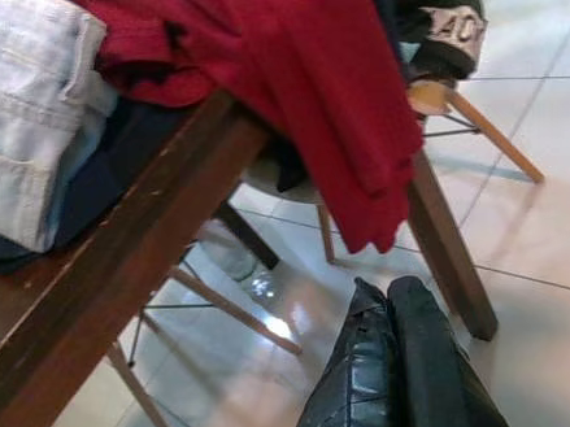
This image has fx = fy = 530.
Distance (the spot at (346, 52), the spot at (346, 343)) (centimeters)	40
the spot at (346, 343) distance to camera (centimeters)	8
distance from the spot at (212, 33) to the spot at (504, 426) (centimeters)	37
